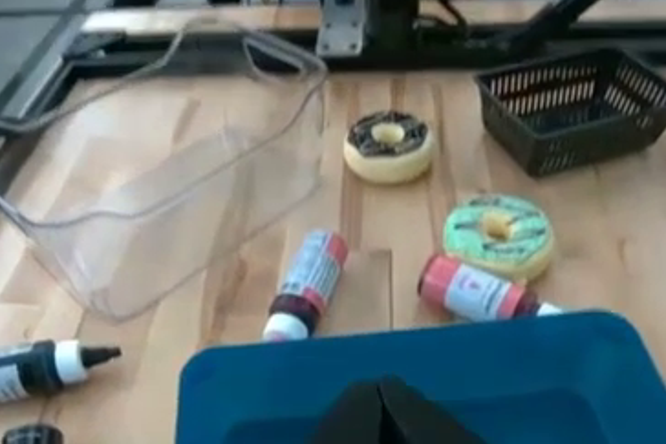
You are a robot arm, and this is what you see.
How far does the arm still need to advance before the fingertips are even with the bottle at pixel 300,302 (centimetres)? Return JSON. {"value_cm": 28.0}
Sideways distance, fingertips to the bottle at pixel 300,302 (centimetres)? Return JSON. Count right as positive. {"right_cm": -2.7}
